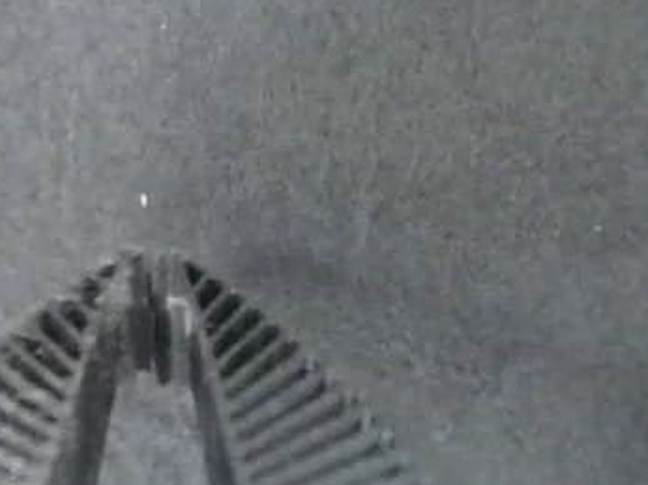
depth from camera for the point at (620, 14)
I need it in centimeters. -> Around 13.0 centimeters.
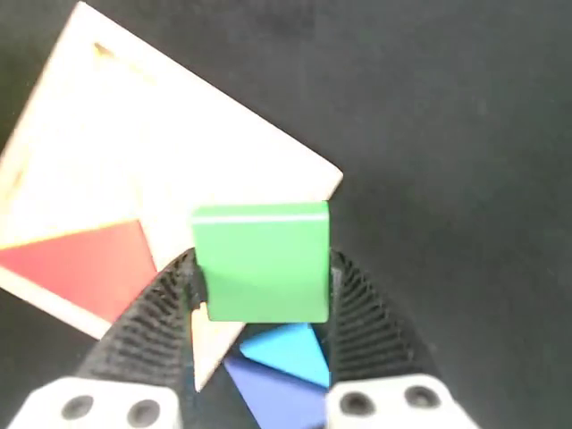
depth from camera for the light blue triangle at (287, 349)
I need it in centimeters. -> Around 18.6 centimeters.
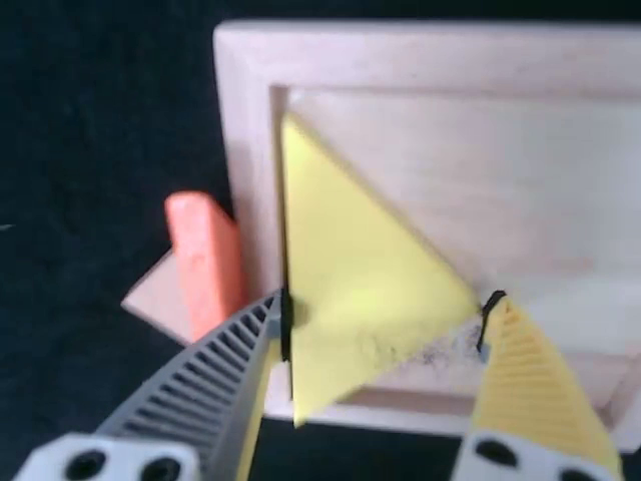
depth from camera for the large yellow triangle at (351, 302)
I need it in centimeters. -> Around 12.5 centimeters.
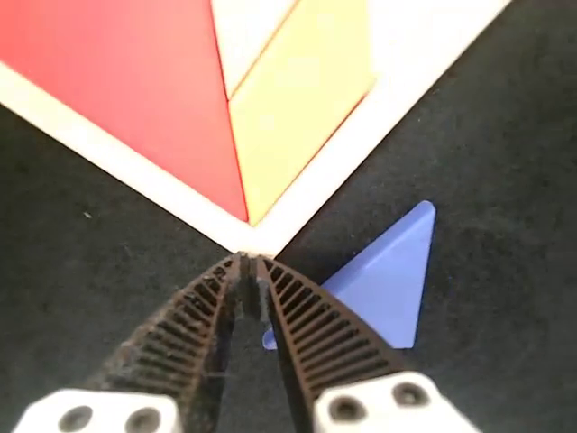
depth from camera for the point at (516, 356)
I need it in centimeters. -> Around 14.0 centimeters.
